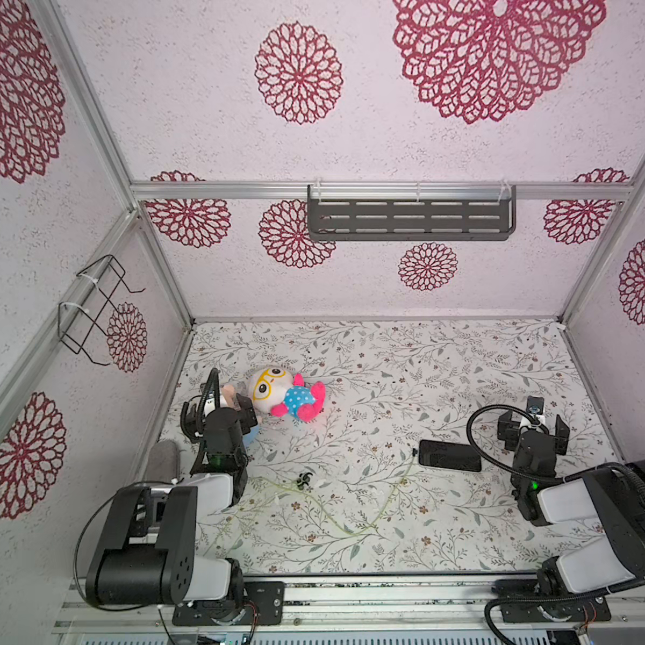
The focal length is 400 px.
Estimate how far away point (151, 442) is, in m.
1.005
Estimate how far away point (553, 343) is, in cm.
118.6
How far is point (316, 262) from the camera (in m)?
1.127
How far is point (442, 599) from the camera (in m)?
0.770
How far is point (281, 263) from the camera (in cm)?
112.5
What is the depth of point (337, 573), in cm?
79.3
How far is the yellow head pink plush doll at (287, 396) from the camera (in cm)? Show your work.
Real size ≈ 11.2 cm
Endpoints: (281, 417), (293, 375)
Size in pixels = √((293 − 281)² + (417 − 375)²) = 44 px
Depth = focal length × real size ÷ size in pixels = 400 × 11.2 ÷ 44 = 101.8 cm
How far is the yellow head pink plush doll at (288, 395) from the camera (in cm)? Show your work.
Real size ≈ 18.6 cm
Endpoints: (251, 384), (324, 406)
Size in pixels = √((324 − 251)² + (406 − 384)²) = 76 px
Depth = focal length × real size ÷ size in pixels = 400 × 18.6 ÷ 76 = 97.9 cm
